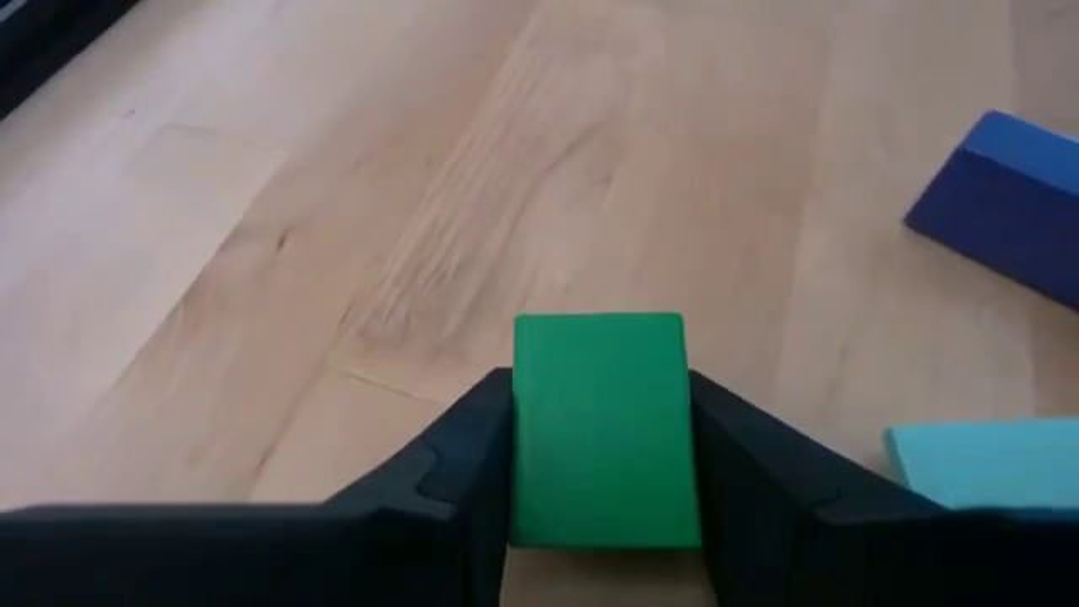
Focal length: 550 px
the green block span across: 2.7 cm.
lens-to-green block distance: 8.5 cm.
